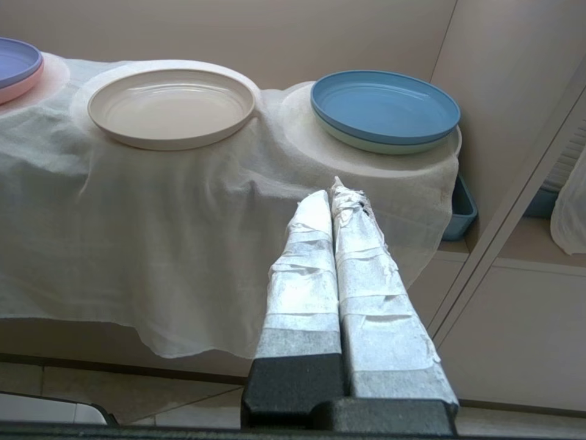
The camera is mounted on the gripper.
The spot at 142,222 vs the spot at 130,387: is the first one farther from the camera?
no

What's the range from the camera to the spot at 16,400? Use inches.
18.1

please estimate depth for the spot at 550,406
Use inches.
27.8

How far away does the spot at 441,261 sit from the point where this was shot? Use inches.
18.6

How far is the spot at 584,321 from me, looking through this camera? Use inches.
21.1

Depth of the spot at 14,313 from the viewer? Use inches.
20.1

